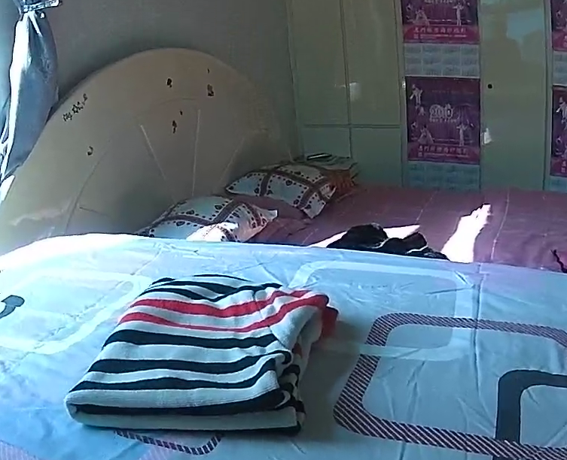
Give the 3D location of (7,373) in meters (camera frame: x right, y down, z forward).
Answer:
(-0.339, 0.161, 0.618)

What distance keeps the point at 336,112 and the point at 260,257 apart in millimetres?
2245

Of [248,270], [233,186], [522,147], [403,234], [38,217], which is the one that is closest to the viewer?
[248,270]

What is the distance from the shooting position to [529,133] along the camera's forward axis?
2.656 metres

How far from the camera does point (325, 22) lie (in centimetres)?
286.6

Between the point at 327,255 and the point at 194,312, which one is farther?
the point at 327,255

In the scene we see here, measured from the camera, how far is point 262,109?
2592 mm

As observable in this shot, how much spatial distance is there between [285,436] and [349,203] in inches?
73.25

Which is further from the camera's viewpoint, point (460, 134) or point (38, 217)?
point (460, 134)

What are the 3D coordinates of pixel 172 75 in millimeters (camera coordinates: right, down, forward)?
(-390, -568, 1965)

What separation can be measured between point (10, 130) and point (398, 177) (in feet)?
6.928

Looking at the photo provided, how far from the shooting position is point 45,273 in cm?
93.9

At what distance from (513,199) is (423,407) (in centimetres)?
179.0

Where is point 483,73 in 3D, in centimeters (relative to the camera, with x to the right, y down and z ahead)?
(98.2, -82.7, 265.8)

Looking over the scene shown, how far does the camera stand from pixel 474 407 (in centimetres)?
47.9

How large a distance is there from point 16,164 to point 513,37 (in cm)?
228.7

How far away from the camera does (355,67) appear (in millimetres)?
2894

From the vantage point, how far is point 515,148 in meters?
2.711

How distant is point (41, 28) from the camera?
135.1 centimetres

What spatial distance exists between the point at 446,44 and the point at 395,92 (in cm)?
37.4

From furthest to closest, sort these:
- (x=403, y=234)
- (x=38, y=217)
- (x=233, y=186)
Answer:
1. (x=233, y=186)
2. (x=403, y=234)
3. (x=38, y=217)

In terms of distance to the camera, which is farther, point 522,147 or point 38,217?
point 522,147

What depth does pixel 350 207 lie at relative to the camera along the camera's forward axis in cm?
222.0
